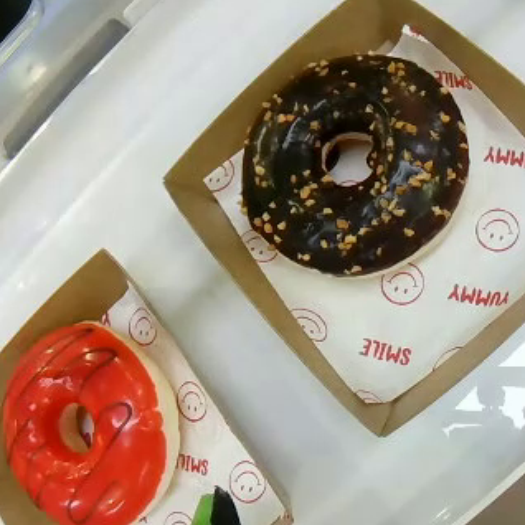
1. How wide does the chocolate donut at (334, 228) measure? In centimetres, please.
9.2 centimetres or so.
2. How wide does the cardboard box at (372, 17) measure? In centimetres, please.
15.0 centimetres or so.
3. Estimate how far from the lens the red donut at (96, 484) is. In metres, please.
Somewhere near 0.238 metres.
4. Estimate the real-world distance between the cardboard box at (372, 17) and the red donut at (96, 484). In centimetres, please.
Roughly 23.9 centimetres in a straight line.
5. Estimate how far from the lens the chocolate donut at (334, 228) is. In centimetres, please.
About 22.7 centimetres.
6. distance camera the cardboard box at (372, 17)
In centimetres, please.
Looks like 24.8 centimetres.
